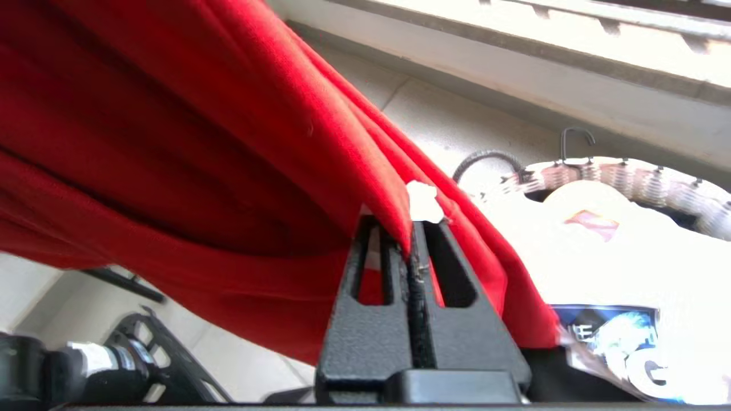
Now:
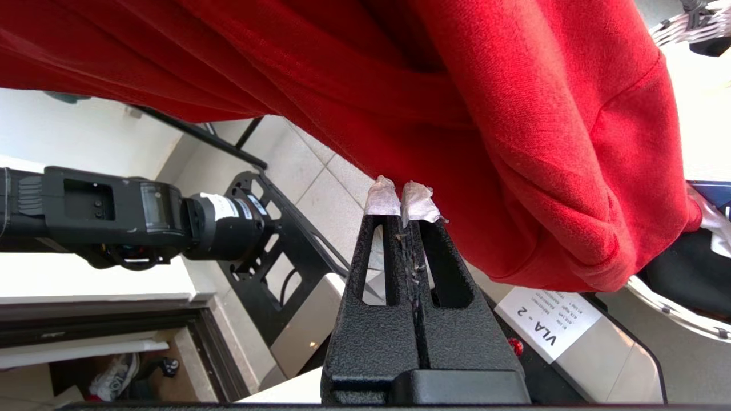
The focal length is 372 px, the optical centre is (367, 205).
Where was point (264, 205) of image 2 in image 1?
[151, 352]
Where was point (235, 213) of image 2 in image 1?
[114, 365]
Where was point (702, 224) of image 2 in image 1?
[557, 340]
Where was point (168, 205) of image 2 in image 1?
[23, 363]
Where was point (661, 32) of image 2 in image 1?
[502, 185]
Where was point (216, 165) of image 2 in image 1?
[104, 301]
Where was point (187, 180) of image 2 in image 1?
[63, 319]
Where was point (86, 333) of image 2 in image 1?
out of view
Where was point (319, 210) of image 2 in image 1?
[222, 347]
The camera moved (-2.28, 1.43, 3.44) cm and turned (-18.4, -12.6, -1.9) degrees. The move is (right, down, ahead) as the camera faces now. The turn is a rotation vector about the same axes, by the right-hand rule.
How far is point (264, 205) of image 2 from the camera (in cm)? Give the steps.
In image 1: (151, 352)
Lens distortion: small
With the camera's turn undone = (151, 352) rotated by (18.4, 12.6, 1.9) degrees = (257, 213)
Disparity in y = 213 - 205 = 8 px, too small to triangulate
Depth ~ 52.0 cm
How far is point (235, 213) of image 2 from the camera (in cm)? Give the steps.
In image 1: (114, 365)
Lens distortion: small
With the camera's turn undone = (114, 365) rotated by (18.4, 12.6, 1.9) degrees = (230, 221)
Disparity in y = 221 - 213 = 8 px, too small to triangulate
Depth ~ 47.7 cm
